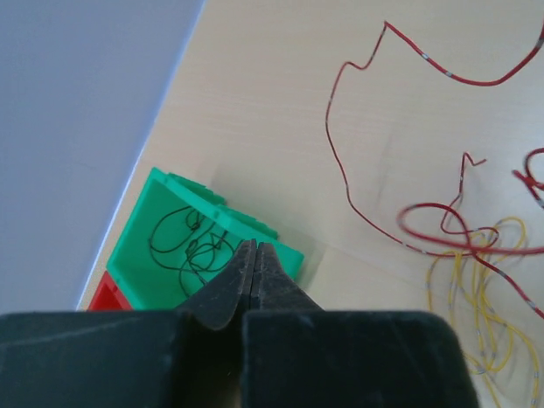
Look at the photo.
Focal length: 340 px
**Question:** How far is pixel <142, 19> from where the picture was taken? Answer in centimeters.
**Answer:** Maybe 50.0 centimeters.

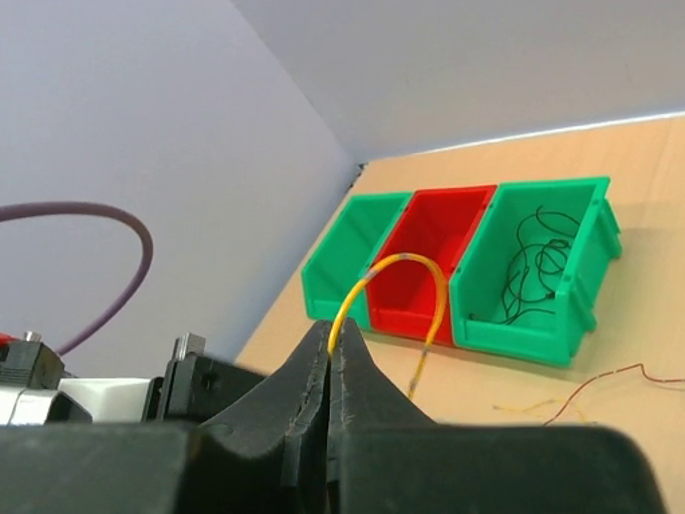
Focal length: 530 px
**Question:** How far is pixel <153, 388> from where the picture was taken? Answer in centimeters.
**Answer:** Maybe 20.5 centimeters.

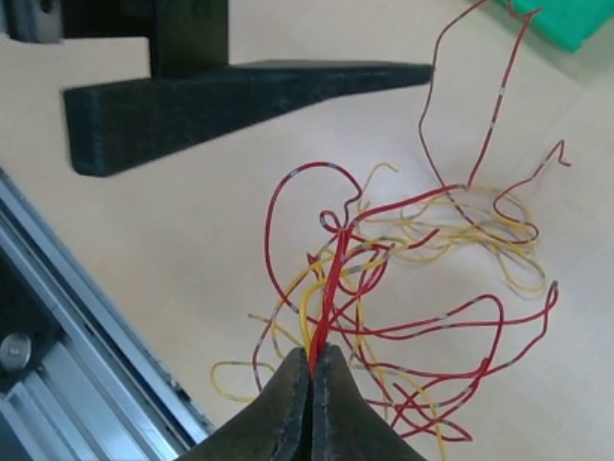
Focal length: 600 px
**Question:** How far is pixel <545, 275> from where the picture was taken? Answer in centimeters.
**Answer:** Maybe 34.2 centimeters.

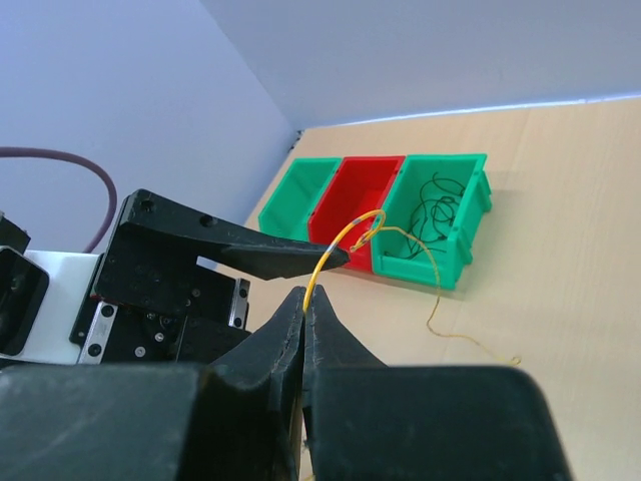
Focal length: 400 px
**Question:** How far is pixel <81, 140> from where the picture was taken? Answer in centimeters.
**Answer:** Maybe 65.2 centimeters.

